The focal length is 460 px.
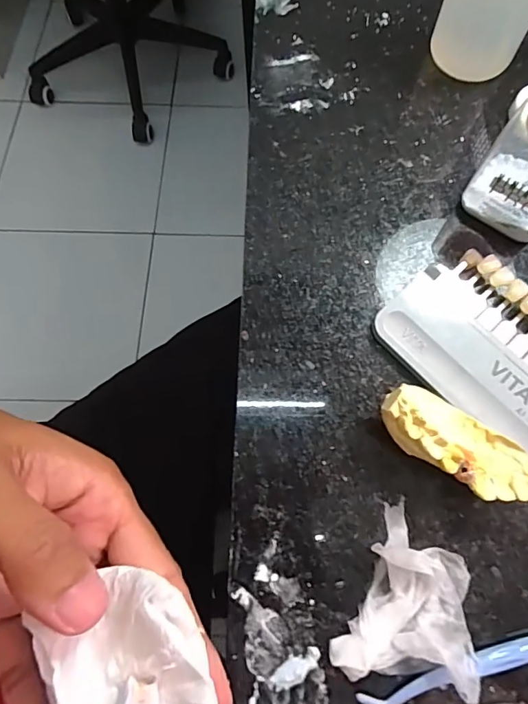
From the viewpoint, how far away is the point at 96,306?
1247 mm

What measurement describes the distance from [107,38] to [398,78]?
126.0 centimetres

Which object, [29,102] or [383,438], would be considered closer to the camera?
[383,438]

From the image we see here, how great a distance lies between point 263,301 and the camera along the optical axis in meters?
0.214

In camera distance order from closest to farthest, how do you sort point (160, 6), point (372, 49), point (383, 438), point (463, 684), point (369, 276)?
1. point (463, 684)
2. point (383, 438)
3. point (369, 276)
4. point (372, 49)
5. point (160, 6)

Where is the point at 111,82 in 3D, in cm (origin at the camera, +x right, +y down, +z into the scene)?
(-40.0, -71.0, 117.4)

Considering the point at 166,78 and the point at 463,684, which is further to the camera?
the point at 166,78

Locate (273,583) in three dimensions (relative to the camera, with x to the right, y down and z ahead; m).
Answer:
(0.004, 0.086, 0.181)

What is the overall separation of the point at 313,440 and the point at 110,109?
129.5 cm

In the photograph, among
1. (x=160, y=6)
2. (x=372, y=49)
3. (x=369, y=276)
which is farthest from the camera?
(x=160, y=6)

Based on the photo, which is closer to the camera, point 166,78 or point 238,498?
point 238,498

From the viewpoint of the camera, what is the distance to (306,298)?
213 mm

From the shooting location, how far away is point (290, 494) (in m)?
0.190

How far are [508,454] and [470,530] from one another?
0.034m

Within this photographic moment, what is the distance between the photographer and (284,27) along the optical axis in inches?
10.28

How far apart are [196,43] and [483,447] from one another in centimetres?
132.0

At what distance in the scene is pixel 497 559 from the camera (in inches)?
7.11

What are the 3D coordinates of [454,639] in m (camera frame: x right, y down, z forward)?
(0.067, 0.099, 0.167)

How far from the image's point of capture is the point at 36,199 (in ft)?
4.382

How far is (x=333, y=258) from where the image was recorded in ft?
0.717

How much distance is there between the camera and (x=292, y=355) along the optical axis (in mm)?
206

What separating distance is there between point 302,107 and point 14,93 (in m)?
1.342

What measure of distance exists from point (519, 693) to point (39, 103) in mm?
1513
